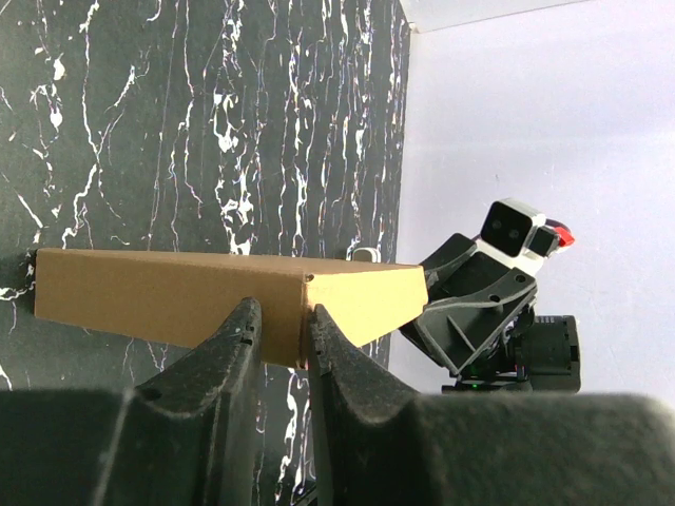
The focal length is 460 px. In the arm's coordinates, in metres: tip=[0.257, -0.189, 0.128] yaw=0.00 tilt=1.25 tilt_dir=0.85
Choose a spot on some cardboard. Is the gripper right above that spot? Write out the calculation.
Cardboard: at (153, 295)
Where the gripper would land: (191, 301)
Offset right in the image ~ -0.003 m
Offset up in the image ~ 0.001 m
Image right, in the arm's axes = (cos(yaw), sin(yaw)) = (cos(0.00), sin(0.00)) = (1.000, 0.000)
Image up, in the arm's axes = (-sin(yaw), cos(yaw)) = (0.000, 1.000)
Move = offset right * image right + offset up * image up = -0.003 * (1.000, 0.000) + 0.001 * (0.000, 1.000) = (-0.003, 0.001) m
Goal = tip + move = (0.257, -0.189) + (-0.003, 0.001) = (0.254, -0.188) m
Distance to move = sqrt((-0.003)**2 + 0.001**2) = 0.003 m
Lined up (within 0.02 m)? 0.003 < 0.02, so yes
